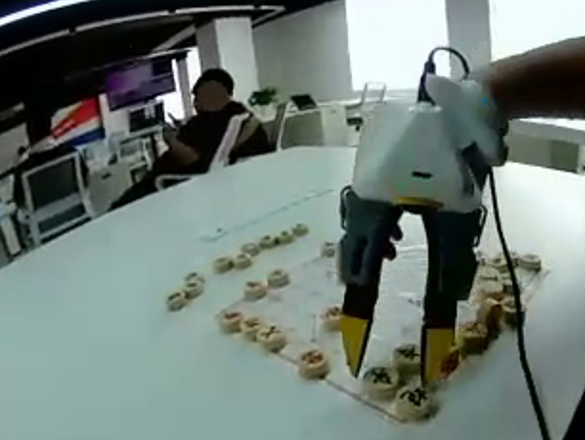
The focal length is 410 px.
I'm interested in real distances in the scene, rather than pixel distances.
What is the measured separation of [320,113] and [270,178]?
3.19 m

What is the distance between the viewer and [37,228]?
2368 mm

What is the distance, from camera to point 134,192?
2.23 meters

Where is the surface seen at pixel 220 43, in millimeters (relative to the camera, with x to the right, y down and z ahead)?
(-1137, -2704, 5619)

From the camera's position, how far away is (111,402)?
31.3 cm

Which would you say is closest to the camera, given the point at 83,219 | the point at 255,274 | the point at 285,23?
the point at 255,274

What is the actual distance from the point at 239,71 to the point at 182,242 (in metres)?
5.72

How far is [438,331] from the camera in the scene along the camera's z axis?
0.26 meters

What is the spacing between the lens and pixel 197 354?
0.36m

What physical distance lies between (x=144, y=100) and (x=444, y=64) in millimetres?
3406

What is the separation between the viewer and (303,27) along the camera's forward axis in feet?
18.55

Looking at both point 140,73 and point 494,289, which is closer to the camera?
point 494,289

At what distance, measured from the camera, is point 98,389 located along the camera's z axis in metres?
0.34

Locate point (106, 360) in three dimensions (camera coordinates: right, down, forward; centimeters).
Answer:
(-20.5, 13.6, 38.1)

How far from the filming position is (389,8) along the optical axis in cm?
473.1

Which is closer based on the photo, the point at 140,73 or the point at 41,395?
the point at 41,395

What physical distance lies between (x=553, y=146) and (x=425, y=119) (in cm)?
337.4
